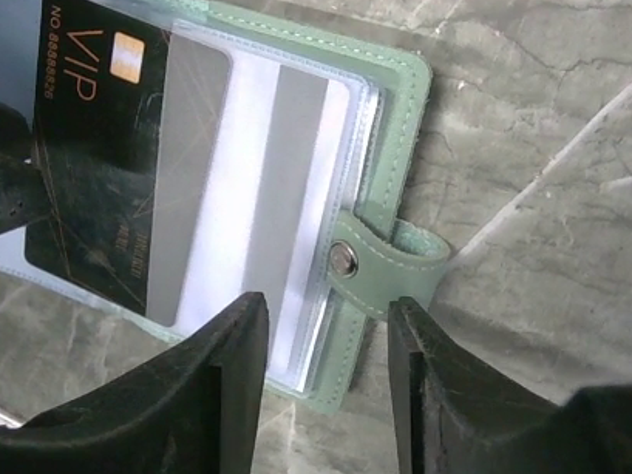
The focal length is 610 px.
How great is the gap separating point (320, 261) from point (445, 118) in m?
0.048

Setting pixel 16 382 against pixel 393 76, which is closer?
pixel 393 76

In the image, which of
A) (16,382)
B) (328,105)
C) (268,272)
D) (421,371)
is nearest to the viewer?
(421,371)

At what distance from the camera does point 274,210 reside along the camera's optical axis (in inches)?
6.19

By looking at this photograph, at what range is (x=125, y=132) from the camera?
6.50 inches

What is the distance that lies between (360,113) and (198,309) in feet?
0.253

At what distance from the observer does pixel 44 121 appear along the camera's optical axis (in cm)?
17.4

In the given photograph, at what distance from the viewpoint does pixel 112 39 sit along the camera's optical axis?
6.18 inches

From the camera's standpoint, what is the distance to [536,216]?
14.6 centimetres

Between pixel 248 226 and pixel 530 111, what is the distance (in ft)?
0.251

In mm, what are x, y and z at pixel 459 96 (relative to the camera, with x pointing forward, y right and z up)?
(143, 34, 33)

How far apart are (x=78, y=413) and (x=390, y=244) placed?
90 mm

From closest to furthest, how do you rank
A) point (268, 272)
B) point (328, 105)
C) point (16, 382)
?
point (328, 105), point (268, 272), point (16, 382)

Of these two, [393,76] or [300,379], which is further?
[300,379]

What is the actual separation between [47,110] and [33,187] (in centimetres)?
2.8

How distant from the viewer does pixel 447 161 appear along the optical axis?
0.149 meters

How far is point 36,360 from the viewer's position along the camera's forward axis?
231mm

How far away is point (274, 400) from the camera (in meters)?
0.196

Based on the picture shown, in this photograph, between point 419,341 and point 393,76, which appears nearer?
point 419,341

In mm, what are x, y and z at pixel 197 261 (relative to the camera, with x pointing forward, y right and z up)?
(173, -33, -7)

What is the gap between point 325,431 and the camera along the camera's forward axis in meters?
0.193

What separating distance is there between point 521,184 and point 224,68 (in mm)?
77

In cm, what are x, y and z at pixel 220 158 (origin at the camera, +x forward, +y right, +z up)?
(15.8, -2.4, 2.0)
